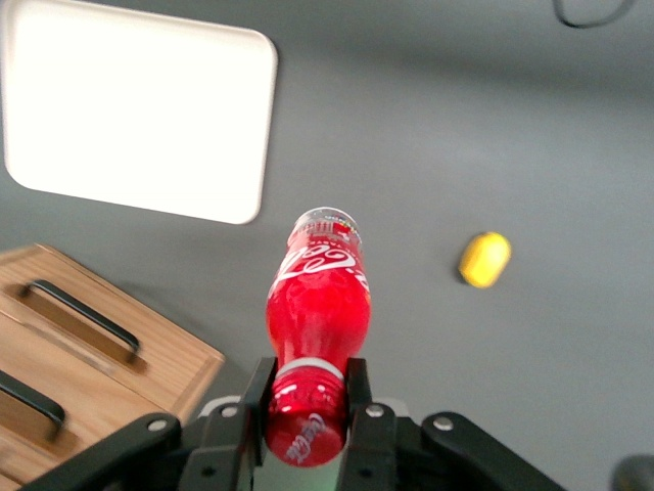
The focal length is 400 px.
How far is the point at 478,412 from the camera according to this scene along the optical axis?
26.17 inches

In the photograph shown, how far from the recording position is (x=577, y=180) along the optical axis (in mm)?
565

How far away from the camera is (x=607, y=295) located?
23.88 inches

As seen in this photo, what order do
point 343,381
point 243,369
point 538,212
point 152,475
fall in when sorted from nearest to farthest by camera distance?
point 152,475, point 343,381, point 538,212, point 243,369

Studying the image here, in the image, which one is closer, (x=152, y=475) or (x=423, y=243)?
(x=152, y=475)

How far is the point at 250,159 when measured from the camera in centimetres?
57.0

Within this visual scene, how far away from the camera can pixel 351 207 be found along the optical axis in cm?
58.4

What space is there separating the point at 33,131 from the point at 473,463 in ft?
2.311

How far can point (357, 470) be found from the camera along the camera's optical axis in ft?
0.254

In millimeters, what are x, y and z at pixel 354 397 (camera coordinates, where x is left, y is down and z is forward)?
(-7, 46, 120)

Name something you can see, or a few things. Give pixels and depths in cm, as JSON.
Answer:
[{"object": "bottle", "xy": [318, 302], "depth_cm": 17.7}]

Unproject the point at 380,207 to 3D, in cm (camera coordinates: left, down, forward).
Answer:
(-7.2, -5.7, 58.3)

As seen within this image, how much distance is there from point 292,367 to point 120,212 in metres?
0.560

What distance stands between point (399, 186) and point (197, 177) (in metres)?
0.295

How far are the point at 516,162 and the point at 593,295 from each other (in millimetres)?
247

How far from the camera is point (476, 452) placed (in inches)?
3.52

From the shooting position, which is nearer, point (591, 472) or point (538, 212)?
point (538, 212)

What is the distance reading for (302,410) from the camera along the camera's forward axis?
0.122m
